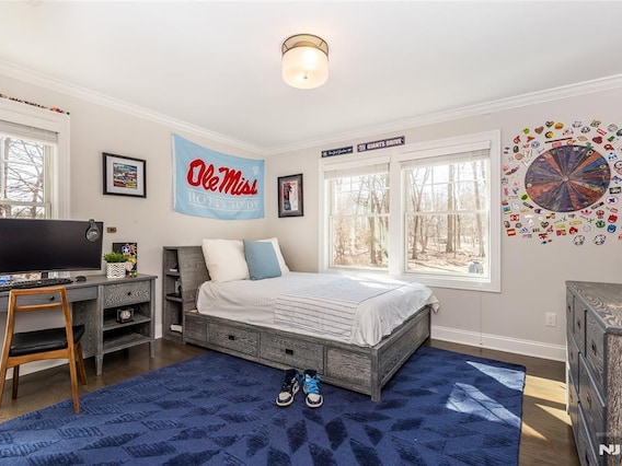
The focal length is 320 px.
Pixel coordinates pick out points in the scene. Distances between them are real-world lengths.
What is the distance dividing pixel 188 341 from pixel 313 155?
280cm

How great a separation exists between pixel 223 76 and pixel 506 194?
2.85m

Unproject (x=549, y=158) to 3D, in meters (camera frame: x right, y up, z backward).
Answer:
(2.22, 0.70, -2.96)

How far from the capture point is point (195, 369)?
2.78 meters

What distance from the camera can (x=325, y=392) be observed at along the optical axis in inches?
93.3

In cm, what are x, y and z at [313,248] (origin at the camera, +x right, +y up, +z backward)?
(4, -22, -450)

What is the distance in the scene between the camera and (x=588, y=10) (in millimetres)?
1875

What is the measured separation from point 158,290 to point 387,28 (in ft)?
10.8

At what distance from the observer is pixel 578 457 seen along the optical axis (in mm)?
1665

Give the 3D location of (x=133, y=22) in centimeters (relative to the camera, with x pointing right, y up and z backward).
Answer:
(-110, 131, -201)

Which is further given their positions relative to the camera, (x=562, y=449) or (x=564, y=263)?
(x=564, y=263)

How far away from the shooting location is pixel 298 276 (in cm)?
388

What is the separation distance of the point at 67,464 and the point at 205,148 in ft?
10.9

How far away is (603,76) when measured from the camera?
8.74ft

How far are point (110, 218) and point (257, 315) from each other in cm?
177

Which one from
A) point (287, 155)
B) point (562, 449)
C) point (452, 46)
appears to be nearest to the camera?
point (562, 449)

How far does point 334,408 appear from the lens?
214 cm

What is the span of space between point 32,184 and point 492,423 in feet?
12.9

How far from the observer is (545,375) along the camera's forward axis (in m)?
2.61

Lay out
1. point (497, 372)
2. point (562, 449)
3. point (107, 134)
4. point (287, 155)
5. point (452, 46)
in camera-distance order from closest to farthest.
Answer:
point (562, 449), point (452, 46), point (497, 372), point (107, 134), point (287, 155)

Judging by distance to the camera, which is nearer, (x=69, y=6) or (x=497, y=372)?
(x=69, y=6)

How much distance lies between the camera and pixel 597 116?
279 cm

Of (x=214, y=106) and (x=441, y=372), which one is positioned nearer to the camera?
(x=441, y=372)
